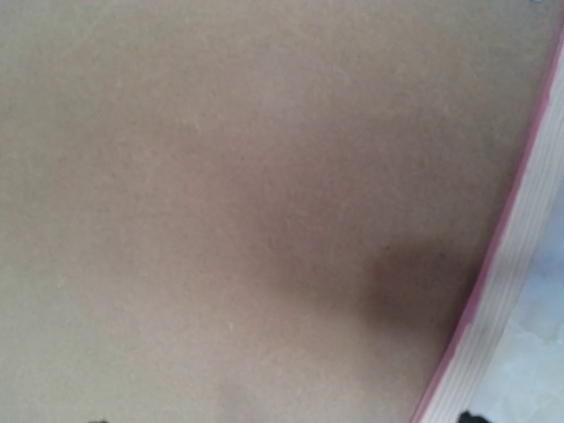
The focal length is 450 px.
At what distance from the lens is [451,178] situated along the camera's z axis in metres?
0.146

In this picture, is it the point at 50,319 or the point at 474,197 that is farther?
the point at 50,319

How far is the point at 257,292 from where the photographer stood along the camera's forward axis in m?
0.157

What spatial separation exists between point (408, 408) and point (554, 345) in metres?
0.065

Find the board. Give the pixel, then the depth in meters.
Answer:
(219,176), 0.158 meters

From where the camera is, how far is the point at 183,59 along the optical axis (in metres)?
0.158

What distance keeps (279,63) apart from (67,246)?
10.7 centimetres

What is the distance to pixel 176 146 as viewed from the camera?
0.159 meters

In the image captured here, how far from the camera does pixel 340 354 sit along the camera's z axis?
6.05 inches

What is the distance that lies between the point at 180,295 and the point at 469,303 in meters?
0.103

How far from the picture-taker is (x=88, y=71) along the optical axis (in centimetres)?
16.4

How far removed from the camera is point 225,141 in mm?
157

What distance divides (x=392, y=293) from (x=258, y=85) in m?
0.086

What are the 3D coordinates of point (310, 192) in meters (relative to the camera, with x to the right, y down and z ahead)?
(0.011, -0.007, 0.153)

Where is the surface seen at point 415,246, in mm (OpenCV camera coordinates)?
(47, 12, 149)

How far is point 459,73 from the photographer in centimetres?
14.4
